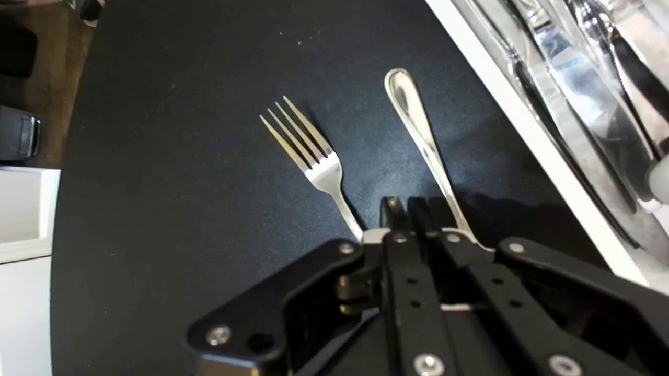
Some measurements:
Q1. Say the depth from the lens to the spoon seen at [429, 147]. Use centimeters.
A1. 22.6 centimeters.

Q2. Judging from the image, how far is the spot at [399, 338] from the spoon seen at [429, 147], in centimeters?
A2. 16.6 centimeters.

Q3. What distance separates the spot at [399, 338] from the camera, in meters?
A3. 0.075 meters.

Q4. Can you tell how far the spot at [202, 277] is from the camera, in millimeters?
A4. 282 millimeters.

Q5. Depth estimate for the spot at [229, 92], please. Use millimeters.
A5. 274 millimeters.

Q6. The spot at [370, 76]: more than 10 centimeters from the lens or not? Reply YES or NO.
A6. YES.

